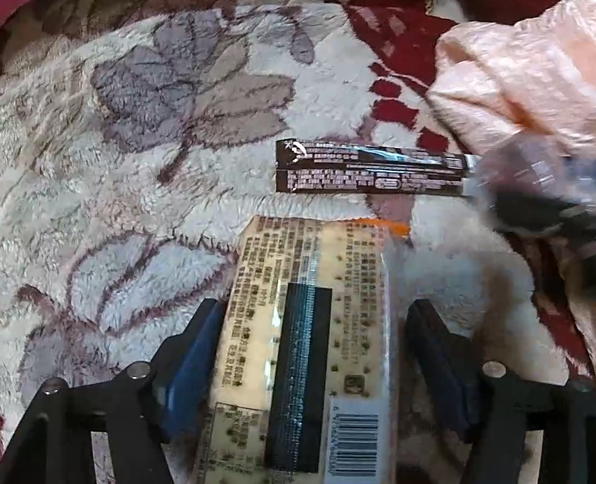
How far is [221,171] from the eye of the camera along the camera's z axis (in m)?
0.15

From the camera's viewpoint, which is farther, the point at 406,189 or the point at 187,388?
the point at 406,189

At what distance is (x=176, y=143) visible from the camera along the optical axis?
157mm

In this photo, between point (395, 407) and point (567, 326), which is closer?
point (395, 407)

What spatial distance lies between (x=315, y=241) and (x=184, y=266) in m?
0.06

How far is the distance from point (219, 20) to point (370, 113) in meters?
0.12

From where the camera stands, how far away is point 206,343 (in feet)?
0.30

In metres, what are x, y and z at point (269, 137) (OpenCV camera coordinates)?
(-0.015, -0.056, 0.167)

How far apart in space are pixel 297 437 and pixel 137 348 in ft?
0.24

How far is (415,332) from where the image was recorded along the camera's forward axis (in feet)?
0.34

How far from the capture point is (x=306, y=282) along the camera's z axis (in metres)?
0.10

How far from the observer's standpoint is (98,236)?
13.3 centimetres

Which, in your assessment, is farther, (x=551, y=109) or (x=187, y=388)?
(x=551, y=109)

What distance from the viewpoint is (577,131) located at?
118 millimetres

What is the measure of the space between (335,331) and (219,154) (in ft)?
0.35

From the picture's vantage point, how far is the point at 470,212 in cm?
16.2

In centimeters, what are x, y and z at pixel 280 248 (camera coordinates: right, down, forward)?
(-0.6, 0.2, 11.4)

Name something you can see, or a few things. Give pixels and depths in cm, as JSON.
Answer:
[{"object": "fleecy floral blanket", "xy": [118, 201], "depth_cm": 14.1}]
